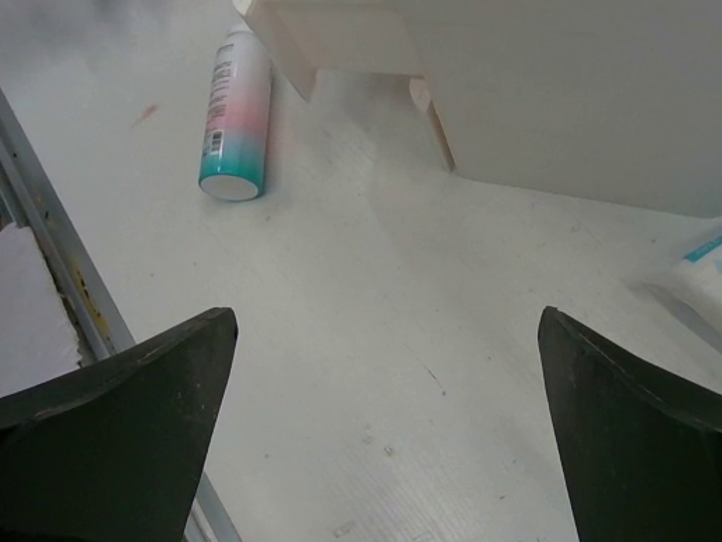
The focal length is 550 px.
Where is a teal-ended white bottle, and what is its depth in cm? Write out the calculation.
Position in the image: (233, 152)
Opposite edges: (209, 109), (268, 114)
Size in the image = √((268 - 209)² + (114 - 109)²) = 59 px
Real size ≈ 4.3 cm
Depth = focal length × real size / size in the image = 550 × 4.3 / 59 = 40.1 cm
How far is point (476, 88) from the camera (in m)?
0.274
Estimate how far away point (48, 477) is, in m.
0.073
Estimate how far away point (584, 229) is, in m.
0.346
